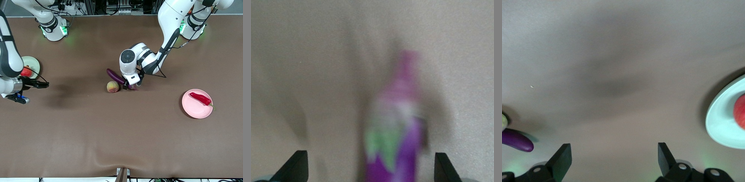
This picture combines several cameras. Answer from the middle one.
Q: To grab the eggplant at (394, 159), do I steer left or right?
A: My answer: right.
